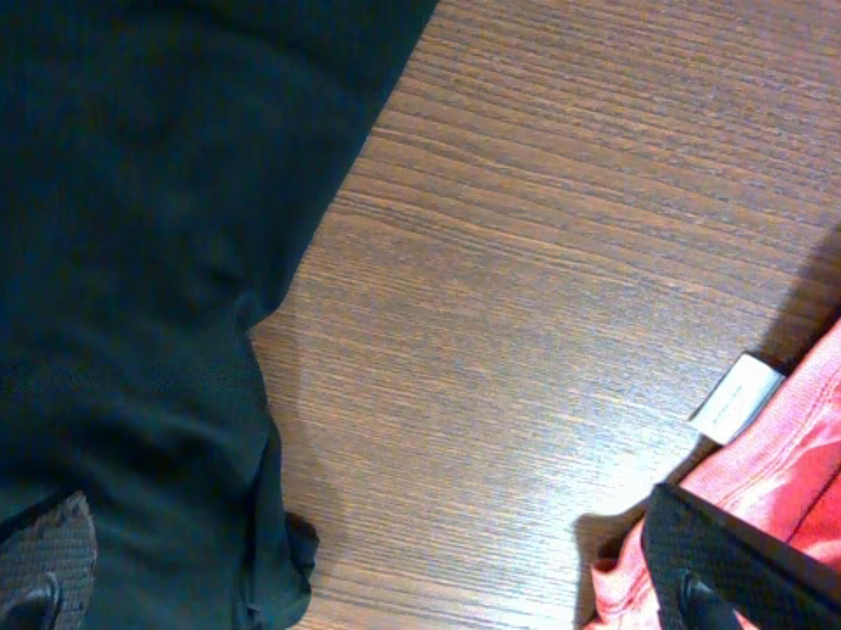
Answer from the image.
### The long black garment located at [84, 158] is fixed in place; which horizontal direction should the white care label be shifted to reach it?
left

### Ignoring left and right, is the white care label up or down from the long black garment located at [84, 158] in the picture?
down

### Is the white care label narrow enough for the robot's fingers, which open to 0.85 cm? Return a boolean.
false

